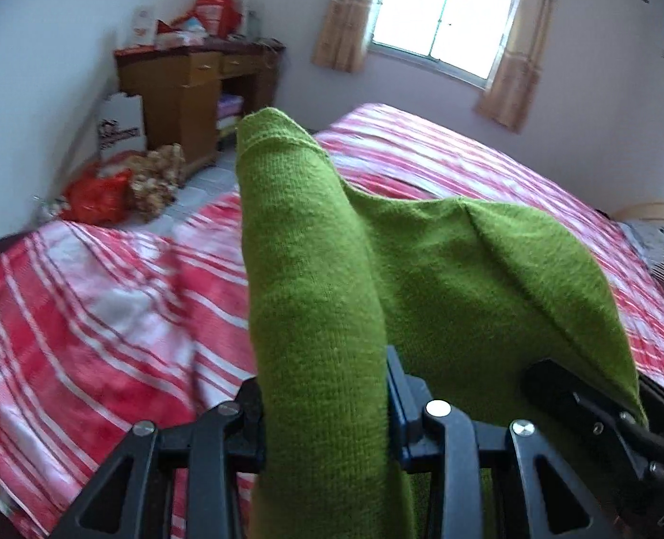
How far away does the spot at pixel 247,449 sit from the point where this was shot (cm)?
about 6.3 centimeters
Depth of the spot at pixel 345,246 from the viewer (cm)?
about 10.2 centimeters
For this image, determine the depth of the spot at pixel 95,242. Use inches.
about 7.9 inches
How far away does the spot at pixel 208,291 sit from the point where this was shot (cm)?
about 19.1 centimeters
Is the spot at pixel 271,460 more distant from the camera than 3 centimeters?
yes
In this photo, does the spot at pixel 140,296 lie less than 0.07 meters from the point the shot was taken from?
no
